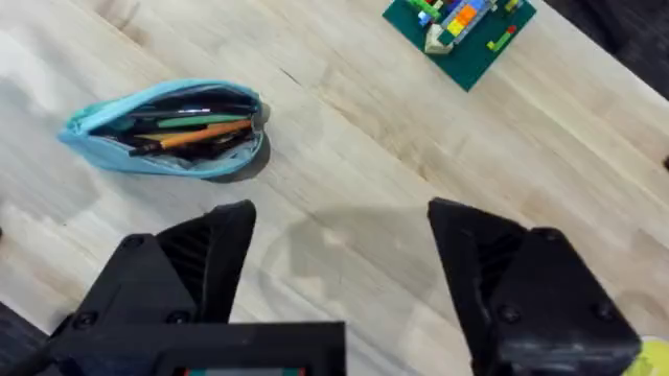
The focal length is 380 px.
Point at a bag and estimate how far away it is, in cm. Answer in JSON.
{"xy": [102, 150], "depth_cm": 42.8}
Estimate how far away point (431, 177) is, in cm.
52.7
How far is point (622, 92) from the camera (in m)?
0.555
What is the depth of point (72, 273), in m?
0.484
